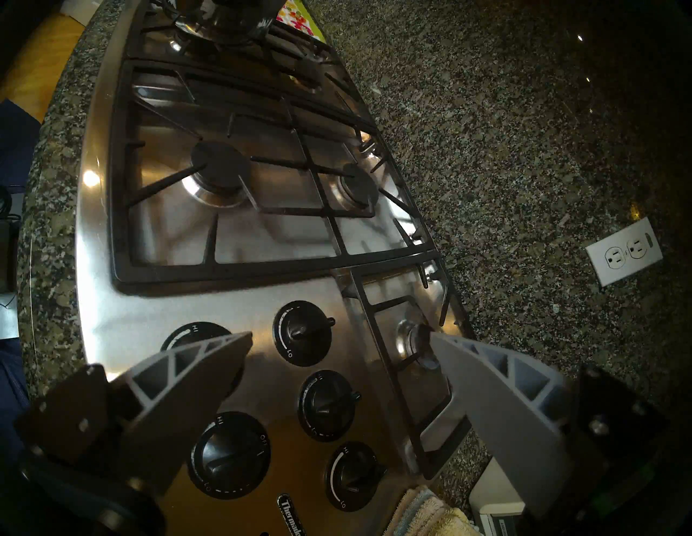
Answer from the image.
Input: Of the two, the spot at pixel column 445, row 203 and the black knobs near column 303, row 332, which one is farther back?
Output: The more distant is the spot at pixel column 445, row 203.
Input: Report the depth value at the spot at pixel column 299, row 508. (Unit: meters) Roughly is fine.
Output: It's about 0.20 meters away.
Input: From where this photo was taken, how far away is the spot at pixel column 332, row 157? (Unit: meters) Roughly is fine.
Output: About 0.42 meters from the camera.
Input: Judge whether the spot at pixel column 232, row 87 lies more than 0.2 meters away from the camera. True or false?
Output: true
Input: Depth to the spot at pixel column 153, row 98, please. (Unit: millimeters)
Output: The spot at pixel column 153, row 98 sits about 259 millimeters away.
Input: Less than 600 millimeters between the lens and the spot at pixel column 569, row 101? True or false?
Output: true
